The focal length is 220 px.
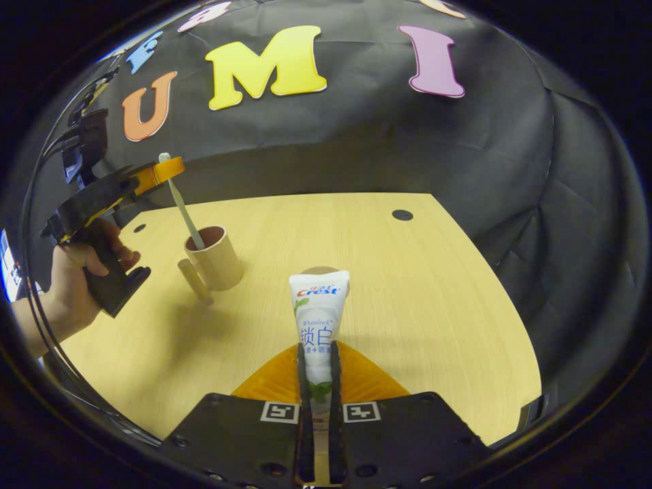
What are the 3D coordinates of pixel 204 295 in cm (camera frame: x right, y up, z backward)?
(-18.0, -8.5, -28.0)

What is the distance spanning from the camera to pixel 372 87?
16.11 inches

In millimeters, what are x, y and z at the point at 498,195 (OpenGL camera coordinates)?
(553, 182, -522)

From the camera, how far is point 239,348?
0.236 meters

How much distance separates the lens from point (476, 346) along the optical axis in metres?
0.217

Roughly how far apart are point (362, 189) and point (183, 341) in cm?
59.4

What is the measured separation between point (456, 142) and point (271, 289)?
622 millimetres

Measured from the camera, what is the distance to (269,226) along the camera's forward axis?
18.77 inches

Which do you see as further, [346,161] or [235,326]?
[346,161]

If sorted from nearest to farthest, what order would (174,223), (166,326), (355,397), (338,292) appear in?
(355,397) < (338,292) < (166,326) < (174,223)

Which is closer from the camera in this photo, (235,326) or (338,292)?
(338,292)

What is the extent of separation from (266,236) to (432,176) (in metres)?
0.496

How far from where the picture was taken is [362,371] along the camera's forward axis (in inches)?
3.86

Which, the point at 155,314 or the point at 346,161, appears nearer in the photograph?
the point at 155,314

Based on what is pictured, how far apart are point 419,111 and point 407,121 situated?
0.050m

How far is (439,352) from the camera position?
220 mm

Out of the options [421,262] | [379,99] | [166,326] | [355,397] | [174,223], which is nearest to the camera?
[355,397]

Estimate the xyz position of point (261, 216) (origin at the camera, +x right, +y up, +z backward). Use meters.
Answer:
(-0.160, 0.080, -0.518)

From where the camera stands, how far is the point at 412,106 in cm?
42.7

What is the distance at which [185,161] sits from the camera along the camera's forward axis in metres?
0.540

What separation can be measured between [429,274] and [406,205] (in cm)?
27.3

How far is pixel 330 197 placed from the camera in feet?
1.952

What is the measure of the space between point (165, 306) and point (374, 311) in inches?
13.47
